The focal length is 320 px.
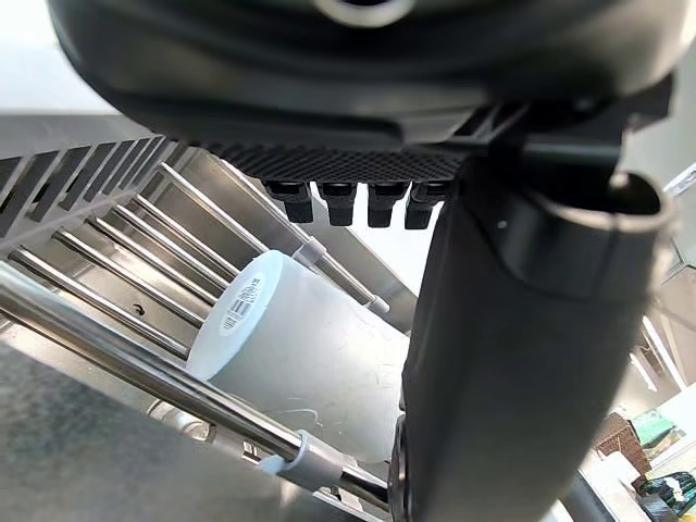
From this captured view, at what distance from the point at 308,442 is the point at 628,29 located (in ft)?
0.361

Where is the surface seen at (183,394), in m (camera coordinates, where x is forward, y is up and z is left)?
(0.079, -0.029, 0.044)

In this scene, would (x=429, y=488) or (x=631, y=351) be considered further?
(x=429, y=488)

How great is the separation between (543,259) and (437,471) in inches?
1.86

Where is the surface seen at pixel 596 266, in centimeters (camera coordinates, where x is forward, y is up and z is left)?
(4.2, 0.1, -3.0)

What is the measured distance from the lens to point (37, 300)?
6.4cm

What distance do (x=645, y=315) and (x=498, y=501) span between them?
4.5cm

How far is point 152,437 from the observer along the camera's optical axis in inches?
2.53

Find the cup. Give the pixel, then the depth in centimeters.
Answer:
(293,348), 13.3 centimeters

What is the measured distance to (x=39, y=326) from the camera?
2.52 inches

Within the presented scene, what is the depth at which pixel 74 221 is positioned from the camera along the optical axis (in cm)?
18.2

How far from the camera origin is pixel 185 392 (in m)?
0.079

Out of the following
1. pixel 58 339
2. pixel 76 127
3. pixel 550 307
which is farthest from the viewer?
pixel 76 127

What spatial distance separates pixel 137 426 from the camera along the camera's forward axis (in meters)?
0.063

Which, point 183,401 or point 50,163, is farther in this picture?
point 50,163

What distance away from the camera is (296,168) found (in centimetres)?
7.9

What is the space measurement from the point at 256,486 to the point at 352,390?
7.1 cm

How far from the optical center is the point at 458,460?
0.201ft
